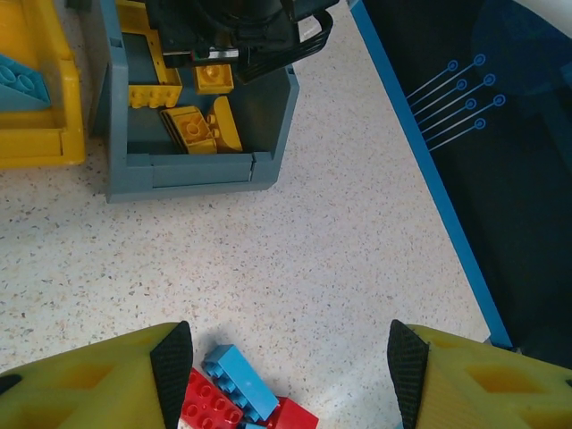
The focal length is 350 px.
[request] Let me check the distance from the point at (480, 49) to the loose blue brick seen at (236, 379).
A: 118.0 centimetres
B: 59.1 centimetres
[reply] B: 59.1 centimetres
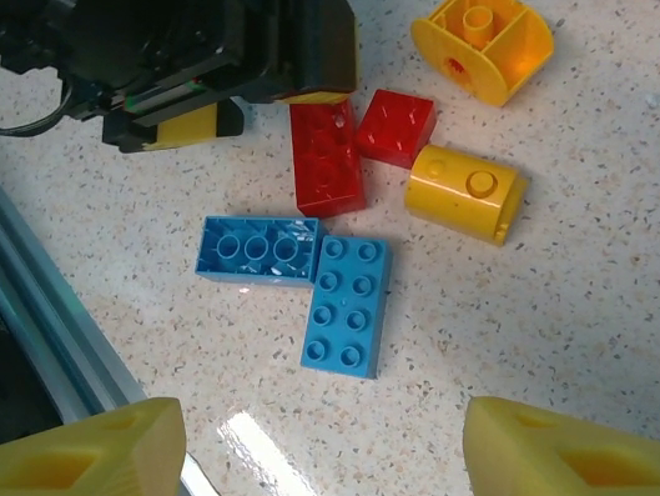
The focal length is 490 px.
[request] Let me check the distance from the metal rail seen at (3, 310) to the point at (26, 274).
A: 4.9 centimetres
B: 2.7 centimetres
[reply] B: 2.7 centimetres
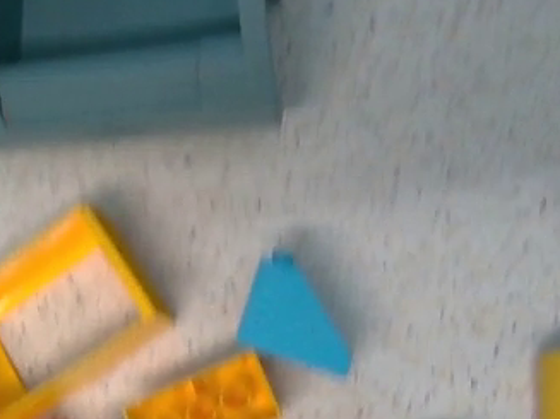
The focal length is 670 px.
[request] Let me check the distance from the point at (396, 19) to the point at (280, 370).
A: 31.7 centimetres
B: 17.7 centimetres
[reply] B: 17.7 centimetres
